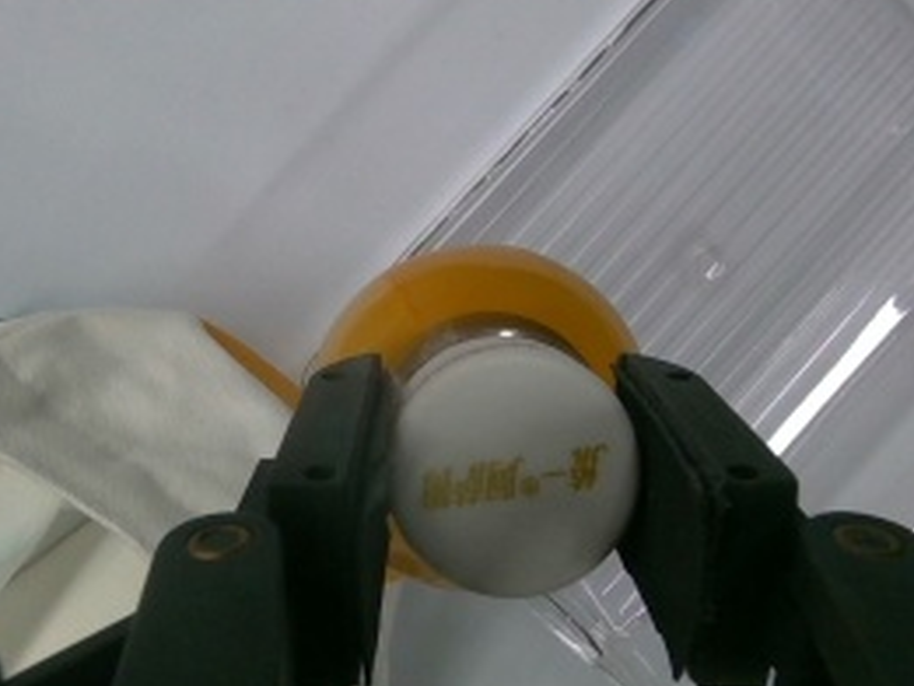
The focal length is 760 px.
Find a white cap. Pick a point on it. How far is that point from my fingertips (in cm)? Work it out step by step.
Where the fingertips would meet: at (492, 418), depth: about 11.4 cm
White cap: at (516, 453), depth: about 8.9 cm
Forward = object depth - fingertip depth = 8.9 - 11.4 = -2.5 cm
Right of the fingertips: about 0.1 cm
Down from the fingertips: about 0.2 cm
Straight-line distance = sqrt(forward^2 + right^2 + down^2) = sqrt((-2.5)^2 + 0.1^2 + 0.2^2) = 2.5 cm
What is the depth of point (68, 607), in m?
0.254
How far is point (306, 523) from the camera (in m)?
0.073
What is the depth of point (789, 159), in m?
0.277
